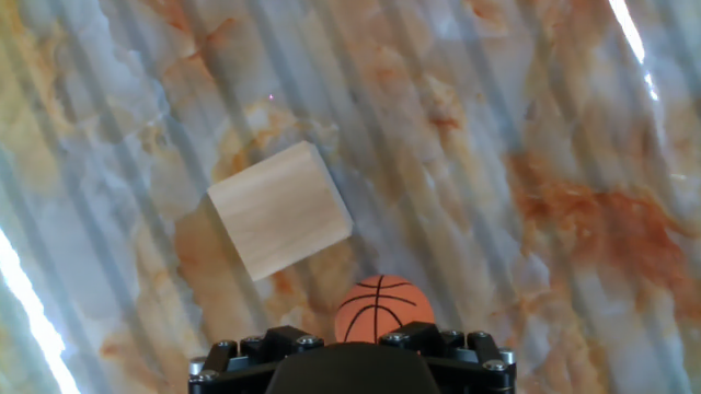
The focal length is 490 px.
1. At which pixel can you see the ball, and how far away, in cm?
(382, 309), 27.9cm
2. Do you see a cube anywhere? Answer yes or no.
Yes.
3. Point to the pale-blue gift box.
I can't see the pale-blue gift box here.
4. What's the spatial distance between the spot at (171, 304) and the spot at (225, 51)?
17.5cm.
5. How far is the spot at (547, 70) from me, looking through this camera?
32.2cm.
